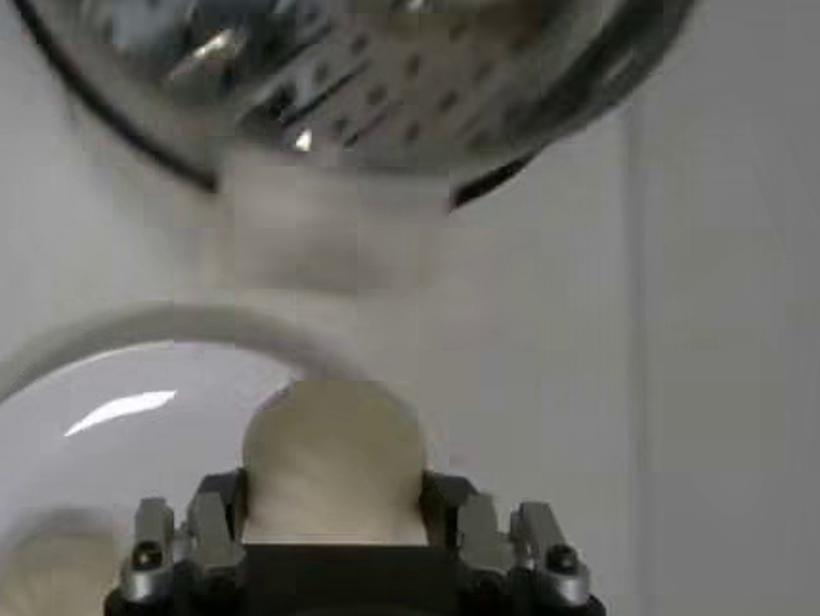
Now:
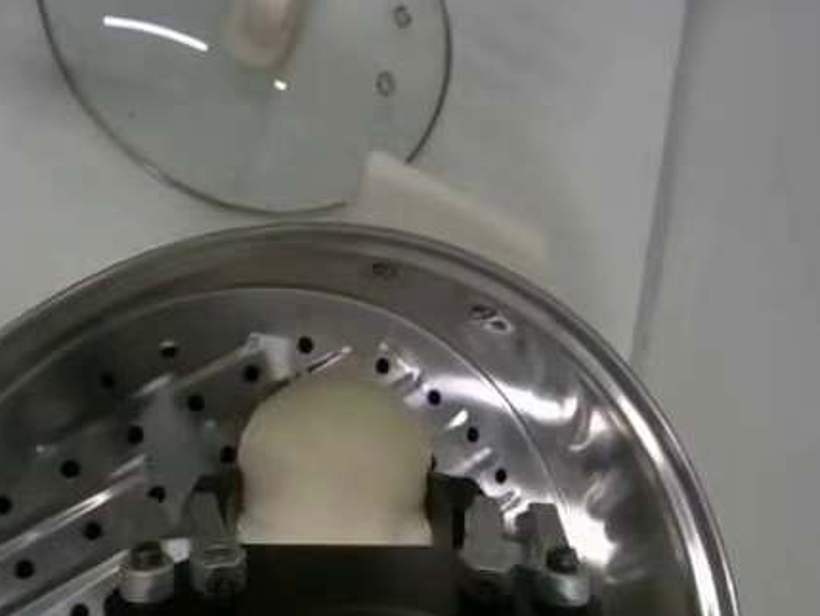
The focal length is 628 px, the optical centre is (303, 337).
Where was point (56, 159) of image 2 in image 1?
out of view
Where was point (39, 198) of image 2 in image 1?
out of view
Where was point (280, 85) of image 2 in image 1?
out of view
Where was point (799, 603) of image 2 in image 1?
[745, 75]
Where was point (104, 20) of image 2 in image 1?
out of view
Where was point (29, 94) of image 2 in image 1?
out of view
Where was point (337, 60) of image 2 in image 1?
out of view
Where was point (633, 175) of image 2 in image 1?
out of view
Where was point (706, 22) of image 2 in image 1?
out of view
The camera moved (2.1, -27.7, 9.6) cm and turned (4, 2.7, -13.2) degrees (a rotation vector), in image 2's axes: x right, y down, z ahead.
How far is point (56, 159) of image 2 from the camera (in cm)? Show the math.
In image 1: out of view, so can't triangulate
Estimated depth ≈ 36.6 cm
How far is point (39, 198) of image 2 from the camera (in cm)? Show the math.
In image 1: out of view, so can't triangulate
Estimated depth ≈ 36.1 cm
